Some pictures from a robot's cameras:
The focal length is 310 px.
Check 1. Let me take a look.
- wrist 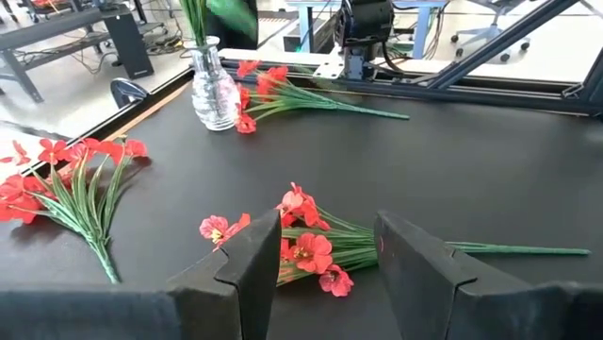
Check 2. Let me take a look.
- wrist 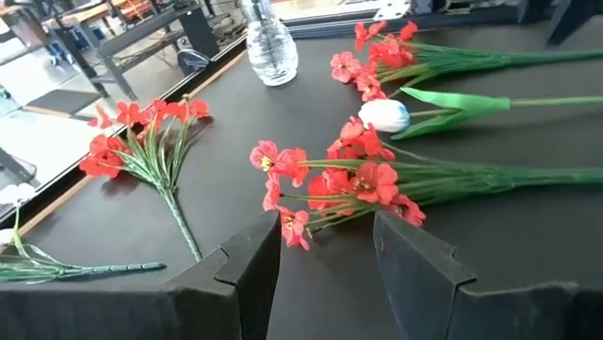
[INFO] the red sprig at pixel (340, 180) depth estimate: 10 inches
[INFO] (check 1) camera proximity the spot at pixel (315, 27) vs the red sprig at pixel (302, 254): the red sprig at pixel (302, 254)
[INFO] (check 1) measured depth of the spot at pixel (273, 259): 3 inches
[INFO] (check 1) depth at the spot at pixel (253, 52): 29 inches
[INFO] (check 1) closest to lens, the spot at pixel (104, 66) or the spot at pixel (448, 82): the spot at pixel (448, 82)
